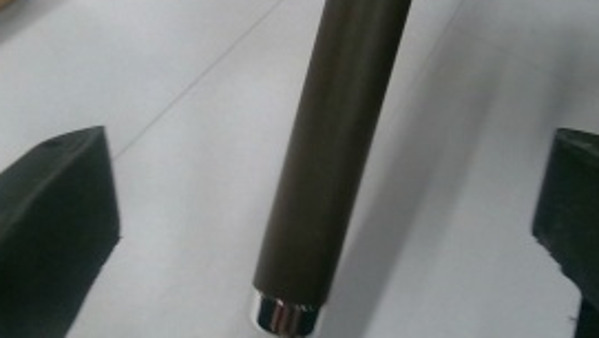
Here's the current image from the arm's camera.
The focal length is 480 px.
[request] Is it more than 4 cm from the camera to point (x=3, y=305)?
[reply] Yes
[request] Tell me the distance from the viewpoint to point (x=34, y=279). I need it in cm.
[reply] 6.8 cm
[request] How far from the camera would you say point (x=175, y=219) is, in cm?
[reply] 19.5 cm
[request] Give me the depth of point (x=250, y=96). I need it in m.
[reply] 0.241 m
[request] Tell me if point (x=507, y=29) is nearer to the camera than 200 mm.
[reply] No
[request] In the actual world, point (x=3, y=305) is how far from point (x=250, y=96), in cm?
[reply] 18.9 cm
